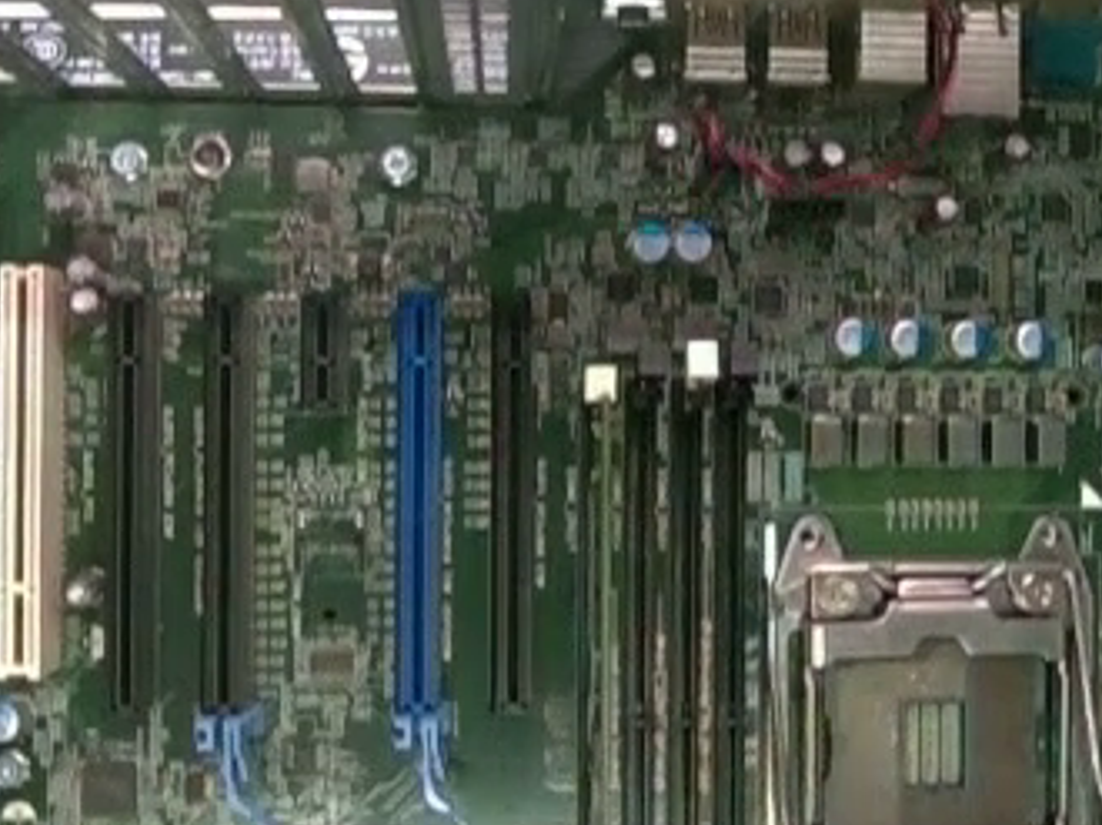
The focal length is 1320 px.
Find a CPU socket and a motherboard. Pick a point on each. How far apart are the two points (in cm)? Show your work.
CPU socket: pixel (940, 779), depth ≈ 29.9 cm
Motherboard: pixel (422, 512), depth ≈ 28.4 cm
Difference in the image plane ≈ 13.1 cm
Depth difference = 29.9 − 28.4 = 1.5 cm
Total distance = √(difference in the image plane² + depth difference²) = √(13.1² + 1.5²) = 13.2 cm
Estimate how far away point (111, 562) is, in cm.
28.5
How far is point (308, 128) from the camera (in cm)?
29.2
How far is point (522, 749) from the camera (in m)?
0.294
